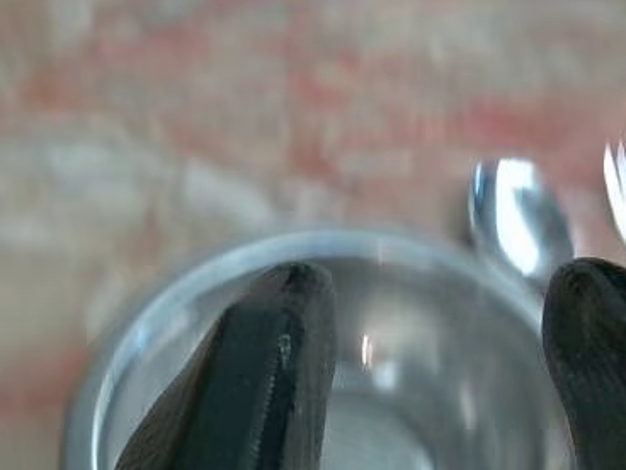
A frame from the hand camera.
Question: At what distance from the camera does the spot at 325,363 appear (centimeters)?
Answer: Its depth is about 9.1 centimeters.

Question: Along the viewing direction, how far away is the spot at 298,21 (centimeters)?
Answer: The camera is 40.4 centimeters from the spot at 298,21.

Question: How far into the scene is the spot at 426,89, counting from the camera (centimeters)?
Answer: 34.9 centimeters, roughly.

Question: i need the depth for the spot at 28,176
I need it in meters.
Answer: Looks like 0.290 meters.

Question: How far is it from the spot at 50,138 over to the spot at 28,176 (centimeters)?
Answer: Approximately 2.6 centimeters.

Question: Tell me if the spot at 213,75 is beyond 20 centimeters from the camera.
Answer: Yes.

